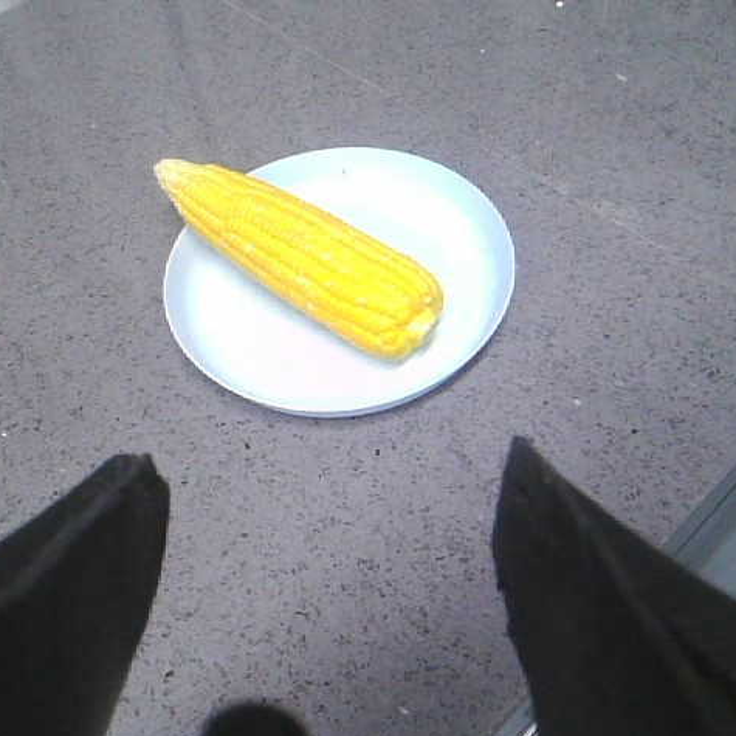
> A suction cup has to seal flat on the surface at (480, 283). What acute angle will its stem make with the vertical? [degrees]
~21 degrees
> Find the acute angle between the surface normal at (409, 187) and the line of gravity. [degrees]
~36 degrees
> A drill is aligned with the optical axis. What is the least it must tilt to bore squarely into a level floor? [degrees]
~36 degrees
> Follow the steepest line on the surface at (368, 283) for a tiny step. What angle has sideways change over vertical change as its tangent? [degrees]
~83 degrees
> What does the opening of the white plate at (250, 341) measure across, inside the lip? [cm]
~17.6 centimetres
